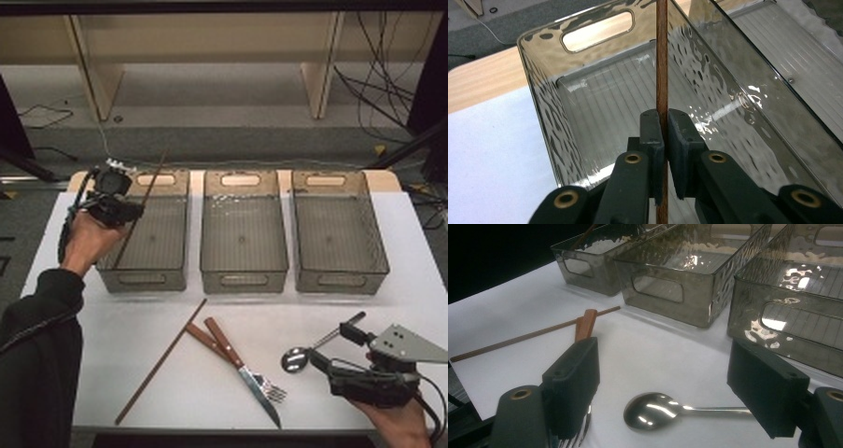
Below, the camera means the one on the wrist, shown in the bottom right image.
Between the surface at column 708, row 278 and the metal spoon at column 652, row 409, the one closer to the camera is the metal spoon at column 652, row 409.
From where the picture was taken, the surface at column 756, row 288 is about seven inches away.
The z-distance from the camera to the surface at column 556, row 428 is three inches.
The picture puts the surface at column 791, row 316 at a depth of ten inches.
